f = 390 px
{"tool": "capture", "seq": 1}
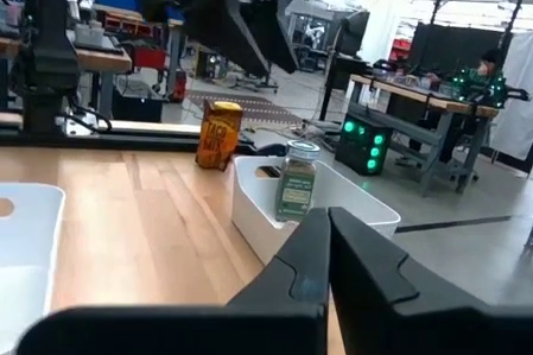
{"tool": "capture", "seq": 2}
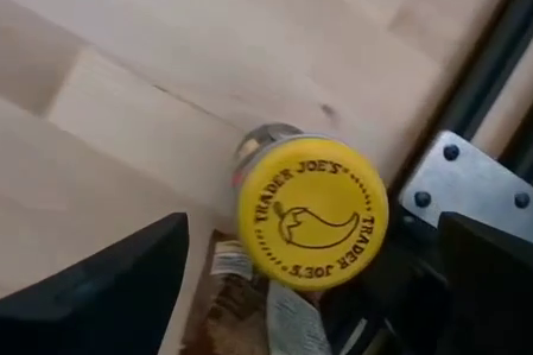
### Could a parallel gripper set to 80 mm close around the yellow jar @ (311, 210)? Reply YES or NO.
YES

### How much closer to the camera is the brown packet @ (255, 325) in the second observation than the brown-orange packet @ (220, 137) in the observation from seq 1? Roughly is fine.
512 mm

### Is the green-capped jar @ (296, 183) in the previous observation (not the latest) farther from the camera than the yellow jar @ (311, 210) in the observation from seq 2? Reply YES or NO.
YES

